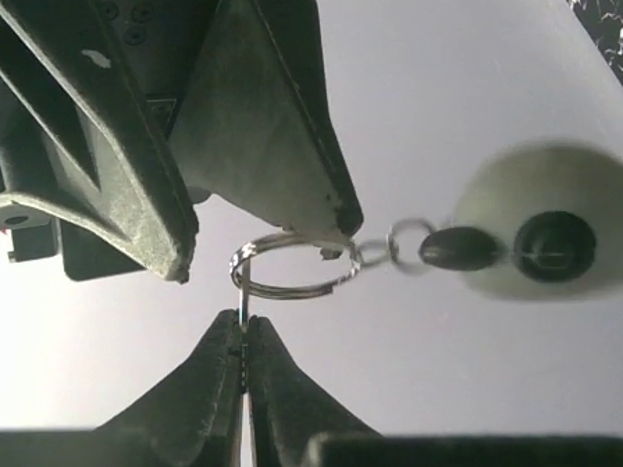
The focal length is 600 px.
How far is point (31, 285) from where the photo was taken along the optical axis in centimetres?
83.1

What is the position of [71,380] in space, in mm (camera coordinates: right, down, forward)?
(-324, 198, 779)

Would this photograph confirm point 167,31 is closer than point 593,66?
Yes

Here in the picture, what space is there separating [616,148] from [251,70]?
0.70 meters

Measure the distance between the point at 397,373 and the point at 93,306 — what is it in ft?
1.36

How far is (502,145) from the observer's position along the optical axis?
2.509ft

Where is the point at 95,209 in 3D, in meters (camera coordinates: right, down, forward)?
(-0.047, -0.005, 0.128)

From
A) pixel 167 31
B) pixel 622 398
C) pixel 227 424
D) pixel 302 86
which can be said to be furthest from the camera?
pixel 622 398

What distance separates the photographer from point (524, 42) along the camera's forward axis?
0.80 m

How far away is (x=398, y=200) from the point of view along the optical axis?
2.515ft

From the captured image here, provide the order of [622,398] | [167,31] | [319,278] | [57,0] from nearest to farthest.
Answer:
[57,0] → [167,31] → [622,398] → [319,278]

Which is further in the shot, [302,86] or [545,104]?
[545,104]

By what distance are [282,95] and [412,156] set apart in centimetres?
66.1

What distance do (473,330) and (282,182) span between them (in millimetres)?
606

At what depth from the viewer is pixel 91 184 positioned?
12.5cm

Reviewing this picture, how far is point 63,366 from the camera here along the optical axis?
0.79 metres

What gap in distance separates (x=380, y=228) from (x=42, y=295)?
1.577 feet

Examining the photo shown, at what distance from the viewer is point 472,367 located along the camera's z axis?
690 mm

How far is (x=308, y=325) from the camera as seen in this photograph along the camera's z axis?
739mm

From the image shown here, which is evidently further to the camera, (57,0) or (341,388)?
(341,388)

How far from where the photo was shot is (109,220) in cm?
12.2

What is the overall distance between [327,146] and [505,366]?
61.7cm

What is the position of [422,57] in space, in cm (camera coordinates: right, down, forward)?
(14.4, -23.3, 82.2)
